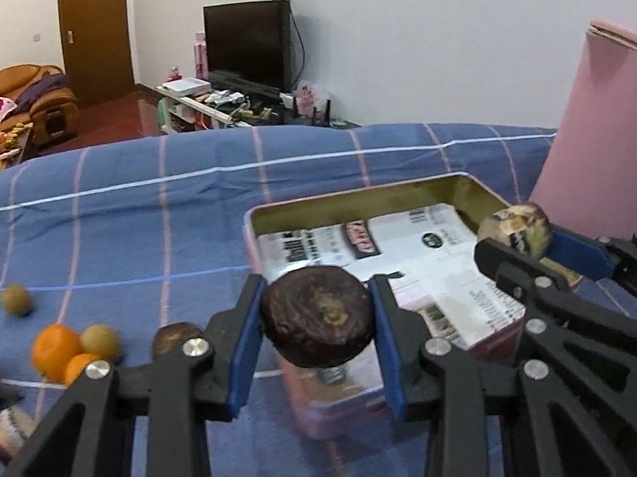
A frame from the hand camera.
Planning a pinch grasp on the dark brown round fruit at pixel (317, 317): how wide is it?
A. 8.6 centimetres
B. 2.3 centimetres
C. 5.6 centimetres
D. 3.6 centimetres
D
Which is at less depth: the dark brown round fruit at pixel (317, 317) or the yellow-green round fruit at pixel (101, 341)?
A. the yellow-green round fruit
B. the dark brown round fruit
B
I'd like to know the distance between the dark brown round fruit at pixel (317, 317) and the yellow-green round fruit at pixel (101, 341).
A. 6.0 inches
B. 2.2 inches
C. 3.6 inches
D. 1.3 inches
A
